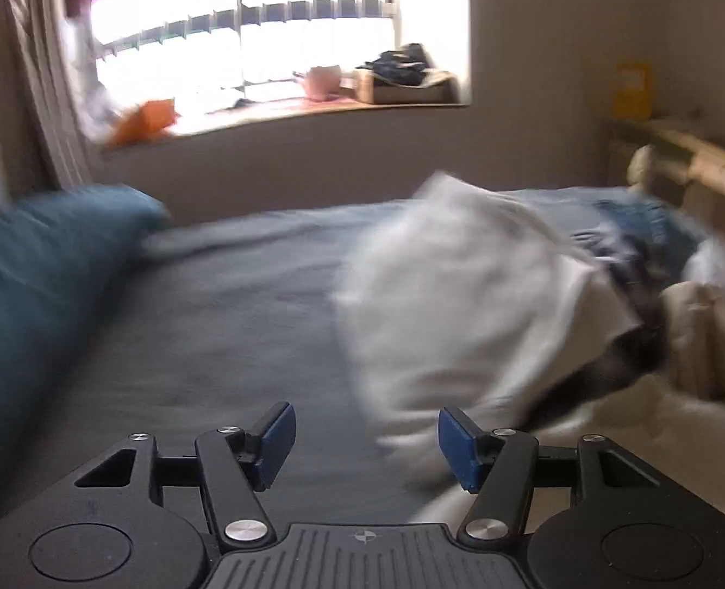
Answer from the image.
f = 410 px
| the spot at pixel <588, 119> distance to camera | 1.53 meters |
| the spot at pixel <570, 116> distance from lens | 1.51 meters |
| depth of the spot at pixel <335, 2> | 1.72 meters |
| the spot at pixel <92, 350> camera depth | 0.47 meters |
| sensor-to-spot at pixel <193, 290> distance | 0.58 meters |
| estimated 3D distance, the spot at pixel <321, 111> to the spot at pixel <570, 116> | 1.08 meters |
